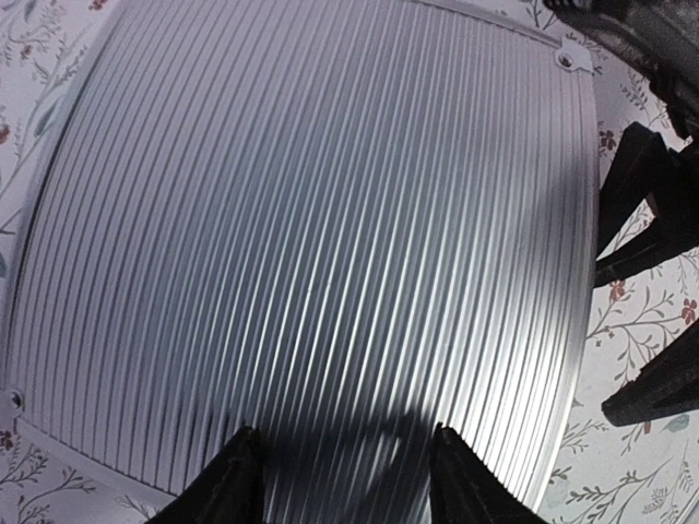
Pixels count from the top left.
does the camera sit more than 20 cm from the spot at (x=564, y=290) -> no
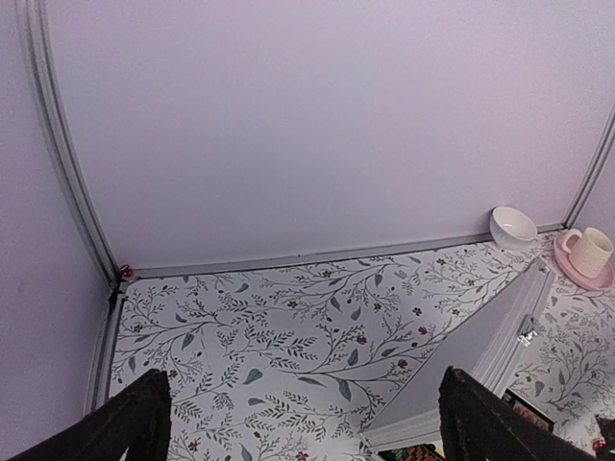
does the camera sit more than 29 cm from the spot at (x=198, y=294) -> yes
